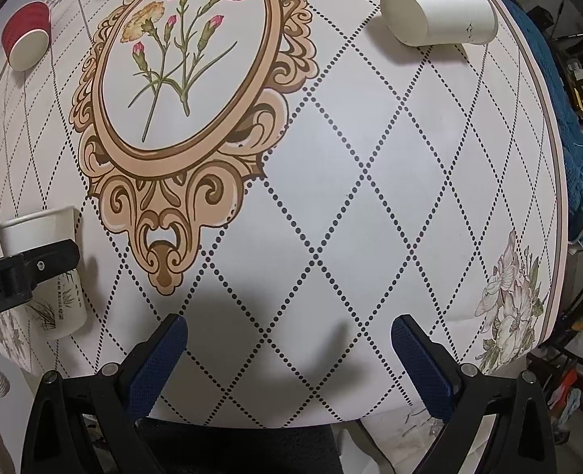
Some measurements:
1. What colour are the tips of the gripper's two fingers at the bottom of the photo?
The fingertips are blue.
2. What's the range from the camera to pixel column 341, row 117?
Pixel column 341, row 117 appears at a camera distance of 14.7 cm.
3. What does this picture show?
It shows a decorated white tabletop with a few white cylindrical objects near its edges, seen from above a robotic gripper.
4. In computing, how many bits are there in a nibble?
Four bits
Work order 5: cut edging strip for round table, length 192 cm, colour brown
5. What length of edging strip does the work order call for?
The work order calls for 192 cm of edging strip.
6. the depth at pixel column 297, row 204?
The camera is separated from pixel column 297, row 204 by 15.1 cm.
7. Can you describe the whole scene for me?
A camera looks down on a round-edged white surface decorated with a diamond lattice, brown scrollwork and flowers. White cylindrical objects sit near its edges, one of them beside a black gripper on the left. Another gripper's two dark fingers reach in from the bottom.
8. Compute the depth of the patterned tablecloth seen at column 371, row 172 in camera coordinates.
Relative to the camera, the patterned tablecloth seen at column 371, row 172 sits at a depth of 15.1 cm.
